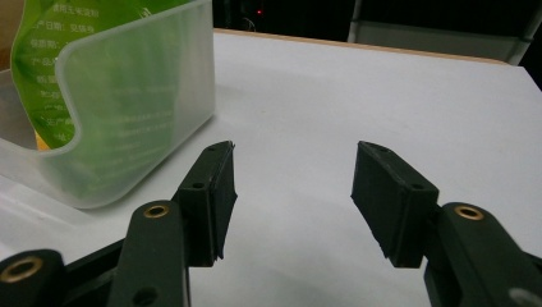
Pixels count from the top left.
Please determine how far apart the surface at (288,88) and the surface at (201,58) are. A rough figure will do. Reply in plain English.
The direct distance between the surface at (288,88) and the surface at (201,58) works out to 0.11 m.
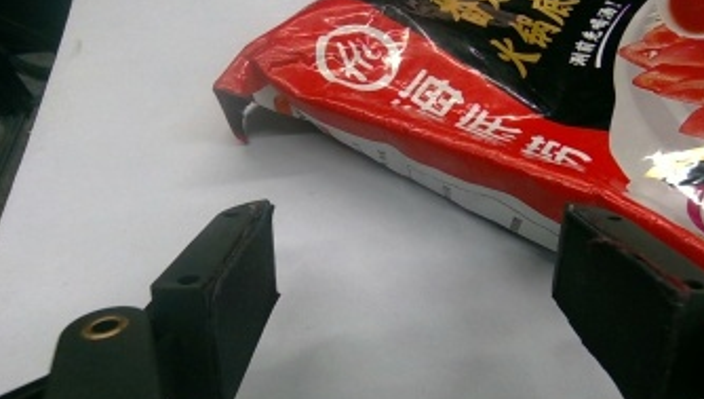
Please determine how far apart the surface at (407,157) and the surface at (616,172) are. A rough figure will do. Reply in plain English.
The direct distance between the surface at (407,157) and the surface at (616,172) works out to 0.06 m.
